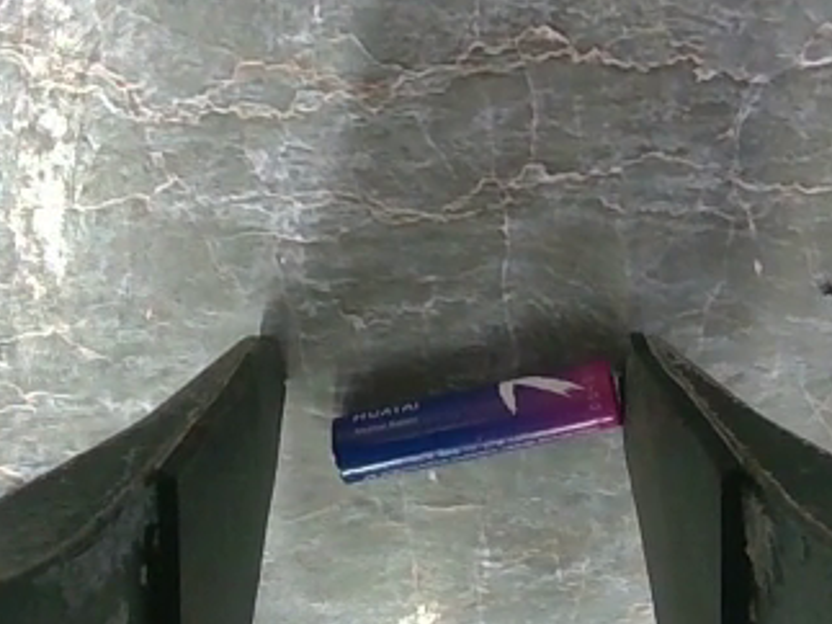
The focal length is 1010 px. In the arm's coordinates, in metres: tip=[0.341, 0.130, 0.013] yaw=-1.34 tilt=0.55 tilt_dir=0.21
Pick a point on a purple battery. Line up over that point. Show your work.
Purple battery: at (531, 411)
Spot straight below the gripper: (446, 346)
Gap right in the image ≈ 0.013 m
Gap up in the image ≈ -0.007 m
Image right, in the arm's axes = (cos(yaw), sin(yaw)) = (cos(-1.34), sin(-1.34)) = (0.229, -0.973)
Image up, in the arm's axes = (-sin(yaw), cos(yaw)) = (0.973, 0.229)
Move = gap right · image right + gap up · image up = 0.013 · (0.229, -0.973) + (-0.007) · (0.973, 0.229) = (-0.004, -0.014) m
Goal = tip + move = (0.341, 0.130) + (-0.004, -0.014) = (0.337, 0.116) m
Length of the move = √((-0.004)² + (-0.014)²) = 0.015 m
Lined up to begin with (within 0.02 m)? 0.015 < 0.02, so yes
